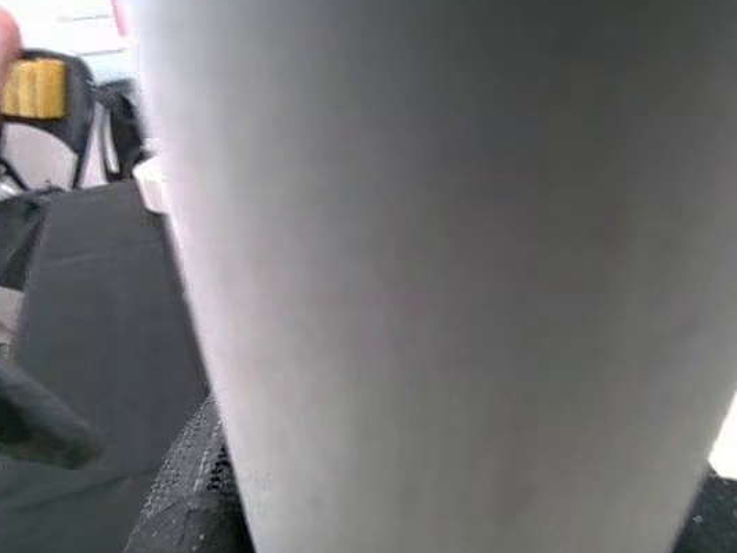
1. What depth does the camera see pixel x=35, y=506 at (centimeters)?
About 31 cm
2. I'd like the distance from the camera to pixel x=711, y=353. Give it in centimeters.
About 5 cm
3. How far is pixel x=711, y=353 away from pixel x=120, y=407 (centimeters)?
About 38 cm
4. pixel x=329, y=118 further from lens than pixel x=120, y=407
No
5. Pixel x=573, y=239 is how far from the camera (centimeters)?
About 4 cm
